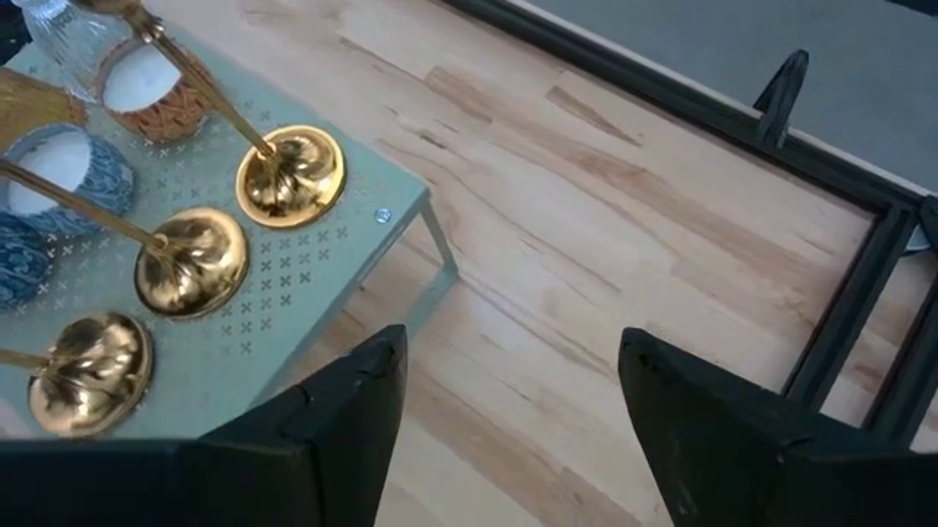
Question: In a mirror-image copy of this photo, is the gold candlestick @ (290, 170) to the right or left of the round white tealight candle @ (141, 79)?
a: left
b: right
Answer: a

Question: If a crop box centered on the round white tealight candle @ (141, 79) were slid until it was centered on the gold candlestick @ (290, 170), would it slide left or right?
a: left
b: right
Answer: b

